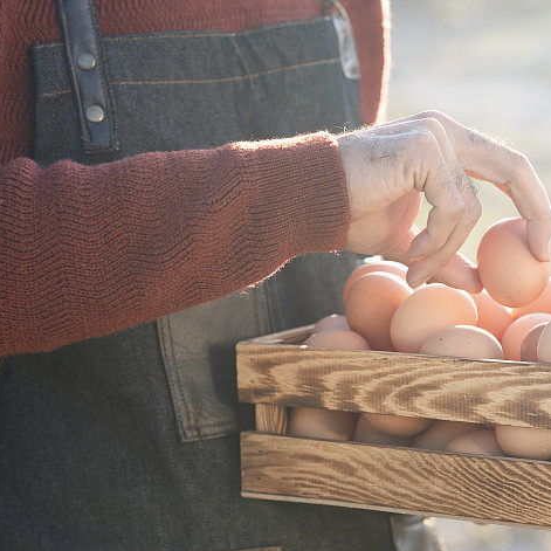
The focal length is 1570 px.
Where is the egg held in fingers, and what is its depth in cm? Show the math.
Location: (510, 263)
Edge pixels: (497, 221), (524, 304)
Size in the image = sqrt((524 - 497)^2 + (304 - 221)^2) = 87 px
Real size: about 6.0 cm
Depth = focal length * real size / size in the image = 1570 * 6.0 / 87 = 108.3 cm
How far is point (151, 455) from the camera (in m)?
1.060
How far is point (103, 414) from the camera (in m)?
1.056
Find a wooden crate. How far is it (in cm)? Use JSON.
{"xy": [509, 404], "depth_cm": 95.8}
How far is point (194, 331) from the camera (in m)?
1.066
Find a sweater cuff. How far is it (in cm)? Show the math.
Location: (296, 193)
Edge pixels: (274, 139), (319, 250)
Size in the image = sqrt((319 - 274)^2 + (250 - 139)^2) = 120 px
Real size: about 7.3 cm
Depth = focal length * real size / size in the image = 1570 * 7.3 / 120 = 95.5 cm
